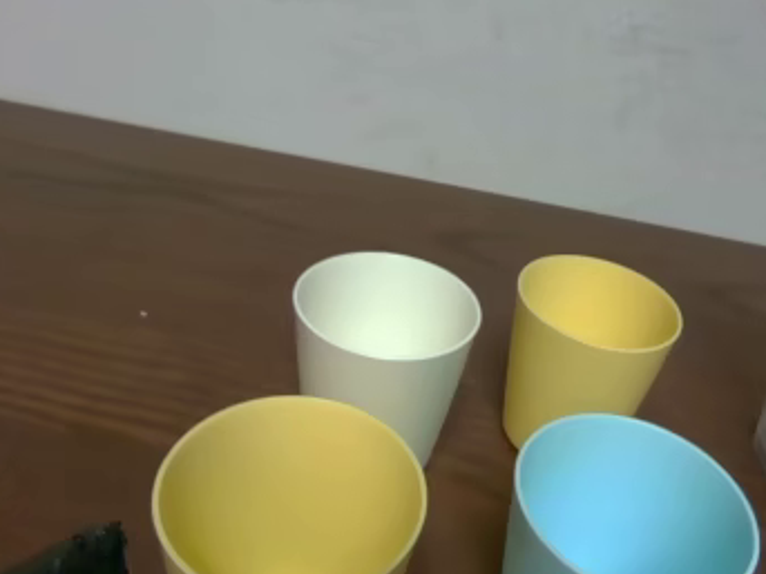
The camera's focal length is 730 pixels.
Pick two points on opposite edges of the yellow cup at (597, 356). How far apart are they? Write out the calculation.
Actual size ≈ 6.4 cm
Endpoints: (512, 346), (661, 365)
Size in the image = √((661 − 512)² + (365 − 346)²) = 150 px
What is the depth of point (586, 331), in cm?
36.2
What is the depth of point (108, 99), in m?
0.592
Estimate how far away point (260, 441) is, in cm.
23.8
